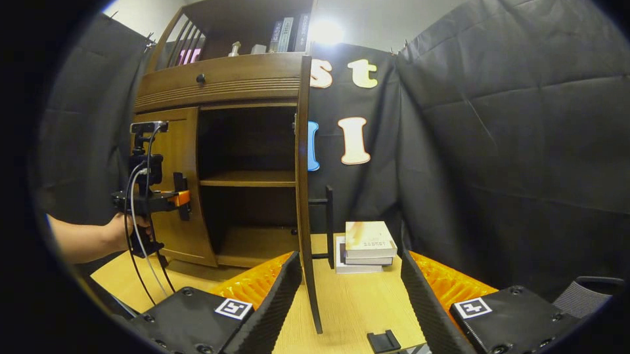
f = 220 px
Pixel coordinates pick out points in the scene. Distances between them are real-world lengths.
(1) What distance separates the spot at (x=368, y=138) from the spot at (x=398, y=195)?
Solution: Approx. 17.2 in.
(2) Could you work out the distance between the spot at (x=519, y=86) and the spot at (x=402, y=56)?
Solution: Approx. 39.6 in.
(3) The spot at (x=262, y=98) from the spot at (x=347, y=72), distance?
Solution: Approx. 39.9 in.
(4) Who's closer to the camera, the spot at (x=368, y=138) or the spot at (x=262, y=98)?
Solution: The spot at (x=262, y=98).
